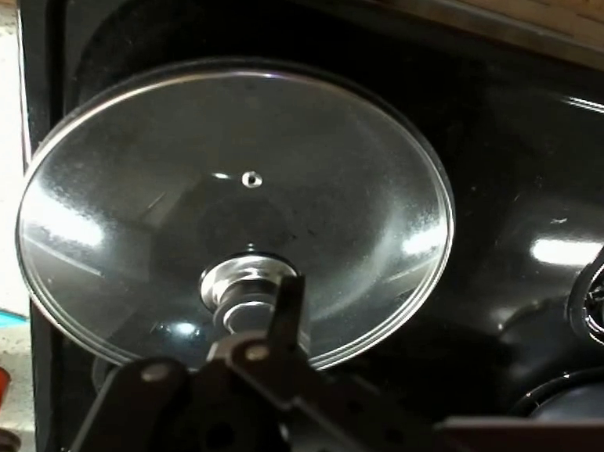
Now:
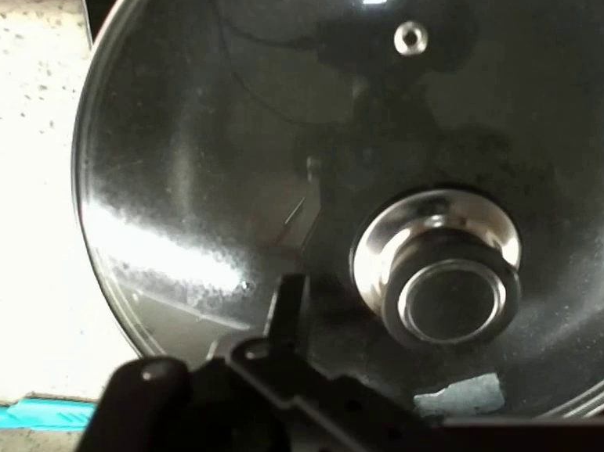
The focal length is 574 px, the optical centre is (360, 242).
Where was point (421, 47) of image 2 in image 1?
[257, 184]
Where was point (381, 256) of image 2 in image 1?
[219, 286]
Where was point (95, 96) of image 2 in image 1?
[43, 168]
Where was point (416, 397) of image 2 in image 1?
hidden
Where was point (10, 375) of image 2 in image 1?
out of view
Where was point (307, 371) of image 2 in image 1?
on the gripper
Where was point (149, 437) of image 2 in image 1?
on the gripper
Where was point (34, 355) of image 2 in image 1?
out of view
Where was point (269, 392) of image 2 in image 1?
on the gripper
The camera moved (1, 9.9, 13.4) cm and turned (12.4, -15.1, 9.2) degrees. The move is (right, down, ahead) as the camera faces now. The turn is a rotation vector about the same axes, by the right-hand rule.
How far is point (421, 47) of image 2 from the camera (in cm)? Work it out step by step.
Match in image 1: (257, 184)
Lens distortion: small
Corrected for the turn = (257, 184) rotated by (-12.4, 15.1, -9.2) degrees = (411, 314)
Shift in y = 314 − 47 = 267 px
Pixels from centre = 314 − 242 = 72 px
Depth = (focal length × move down − pixels from centre × move ahead) ÷ shift = (574 × 9.9 − 72 × 13.4) ÷ 267 = (5682.6 − 964.8) ÷ 267 = 4717.8 ÷ 267 = 17.7 cm
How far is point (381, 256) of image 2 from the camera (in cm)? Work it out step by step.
Match in image 1: (219, 286)
Lens distortion: small
Corrected for the turn = (219, 286) rotated by (-12.4, 15.1, -9.2) degrees = (389, 423)
Shift in y = 423 − 256 = 167 px
Pixels from centre = 423 − 242 = 181 px
Depth = (focal length × move down − pixels from centre × move ahead) ÷ shift = (574 × 9.9 − 181 × 13.4) ÷ 167 = (5682.6 − 2425.4) ÷ 167 = 3257.2 ÷ 167 = 19.5 cm
